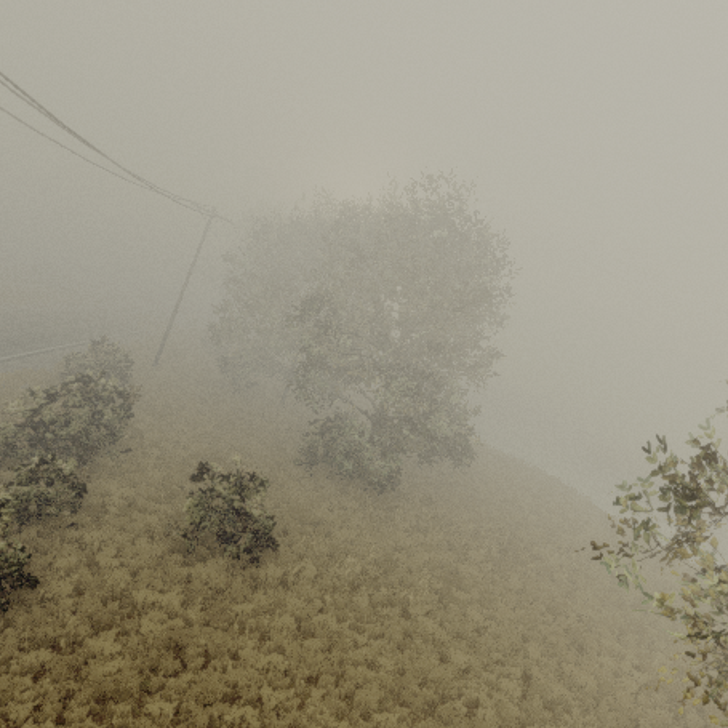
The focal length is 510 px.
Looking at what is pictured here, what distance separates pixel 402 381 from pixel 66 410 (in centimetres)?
1294

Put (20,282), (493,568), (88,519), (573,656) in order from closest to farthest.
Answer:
(573,656), (88,519), (493,568), (20,282)

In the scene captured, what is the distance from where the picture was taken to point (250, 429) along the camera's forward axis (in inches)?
1162

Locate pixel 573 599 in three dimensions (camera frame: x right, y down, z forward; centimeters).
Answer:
(810, 909, 1808)

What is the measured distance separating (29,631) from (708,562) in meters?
12.7

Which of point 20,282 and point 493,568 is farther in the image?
point 20,282

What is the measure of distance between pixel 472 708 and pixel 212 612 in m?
6.82

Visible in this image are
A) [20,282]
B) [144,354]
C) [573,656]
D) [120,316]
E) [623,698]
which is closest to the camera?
[623,698]

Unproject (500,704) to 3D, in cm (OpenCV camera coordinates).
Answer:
(324, 814, 1109)

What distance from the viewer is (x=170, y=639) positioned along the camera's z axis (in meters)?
11.4

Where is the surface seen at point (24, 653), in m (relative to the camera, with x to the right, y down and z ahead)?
(-6.46, 5.63, 10.05)

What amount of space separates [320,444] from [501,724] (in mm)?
15581

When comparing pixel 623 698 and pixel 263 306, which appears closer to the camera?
pixel 623 698

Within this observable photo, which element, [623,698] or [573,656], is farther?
[573,656]

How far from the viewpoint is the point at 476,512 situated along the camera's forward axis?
2540 cm

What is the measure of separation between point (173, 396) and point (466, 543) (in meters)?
20.0

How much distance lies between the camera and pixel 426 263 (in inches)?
969

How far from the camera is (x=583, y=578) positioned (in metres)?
19.9

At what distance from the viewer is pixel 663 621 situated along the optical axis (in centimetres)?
1808

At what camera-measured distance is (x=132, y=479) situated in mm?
19103
